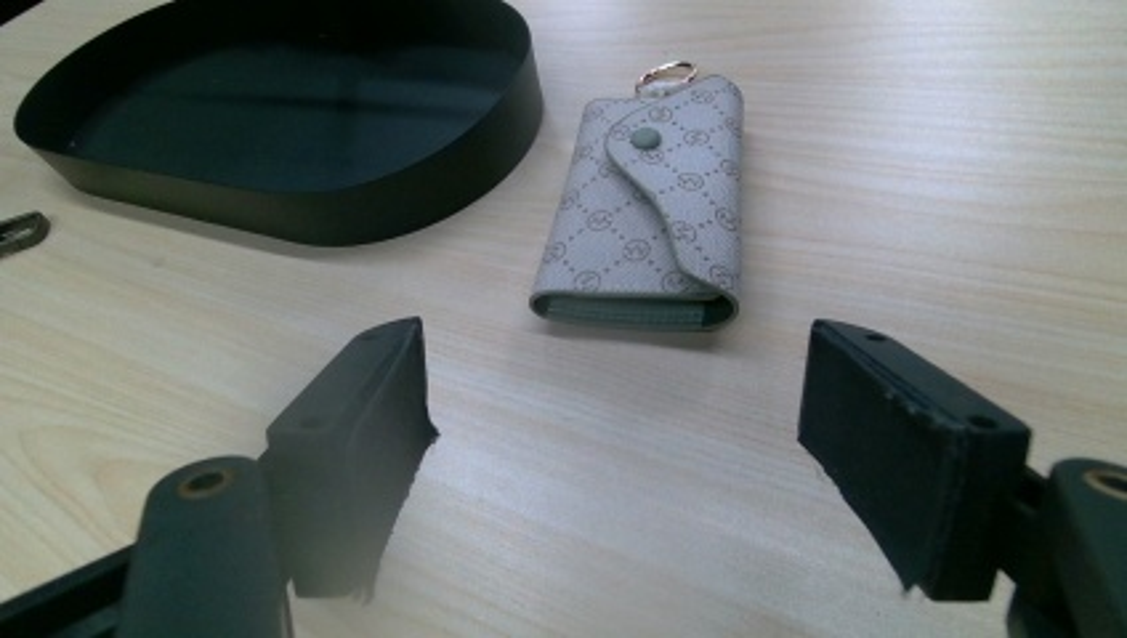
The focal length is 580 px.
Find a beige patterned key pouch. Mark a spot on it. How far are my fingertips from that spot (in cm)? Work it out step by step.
Where the fingertips would meet: at (608, 352), depth ≈ 11.2 cm
Beige patterned key pouch: at (644, 211), depth ≈ 18.7 cm
Forward = object depth - fingertip depth = 18.7 - 11.2 = 7.5 cm
Right of the fingertips ≈ 1.8 cm
Down from the fingertips ≈ -4.1 cm
Straight-line distance = √(forward² + right² + down²) = √(7.5² + 1.8² + (-4.1)²) = 8.7 cm
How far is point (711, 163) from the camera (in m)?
0.192
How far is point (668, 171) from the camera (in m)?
0.190
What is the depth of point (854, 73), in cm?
24.8
